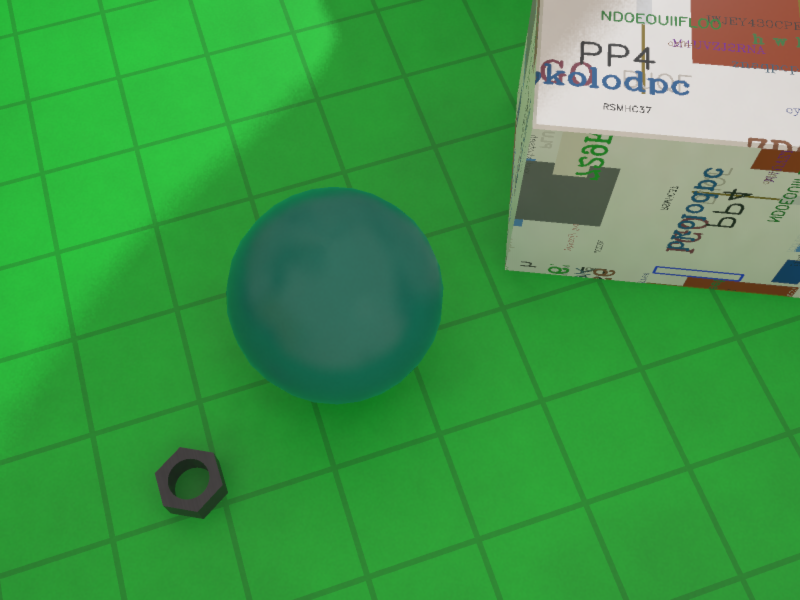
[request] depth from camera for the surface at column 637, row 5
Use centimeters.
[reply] 23.2
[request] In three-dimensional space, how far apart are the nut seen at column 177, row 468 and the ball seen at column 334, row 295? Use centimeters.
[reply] 7.1
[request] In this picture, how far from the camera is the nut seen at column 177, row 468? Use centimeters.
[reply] 24.9
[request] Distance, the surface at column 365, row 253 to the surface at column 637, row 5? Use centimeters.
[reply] 9.3
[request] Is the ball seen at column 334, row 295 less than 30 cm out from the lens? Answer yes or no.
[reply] Yes
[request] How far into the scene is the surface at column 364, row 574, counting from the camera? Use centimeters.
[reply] 24.2
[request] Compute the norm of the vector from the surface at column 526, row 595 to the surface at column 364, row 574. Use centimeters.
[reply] 4.2
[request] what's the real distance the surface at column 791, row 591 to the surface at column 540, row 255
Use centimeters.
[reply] 11.0
